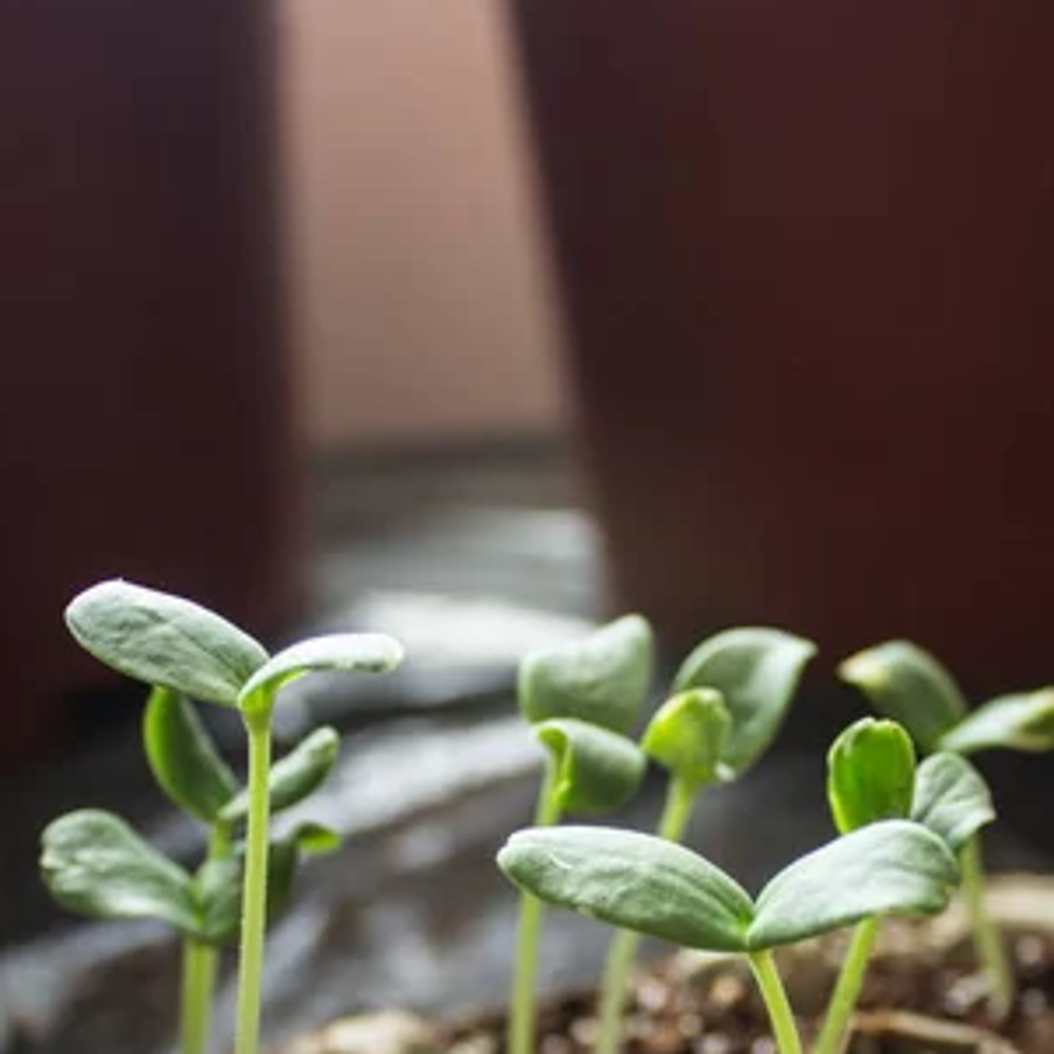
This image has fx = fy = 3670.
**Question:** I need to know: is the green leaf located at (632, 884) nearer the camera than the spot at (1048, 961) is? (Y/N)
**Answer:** Y

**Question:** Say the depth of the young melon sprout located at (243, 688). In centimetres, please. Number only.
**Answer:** 30.2

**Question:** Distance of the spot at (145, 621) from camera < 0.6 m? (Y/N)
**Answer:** Y

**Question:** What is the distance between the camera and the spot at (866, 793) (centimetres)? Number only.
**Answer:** 32.0

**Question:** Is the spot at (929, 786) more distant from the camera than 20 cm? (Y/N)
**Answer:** Y

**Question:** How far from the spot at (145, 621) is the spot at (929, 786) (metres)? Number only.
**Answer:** 0.073

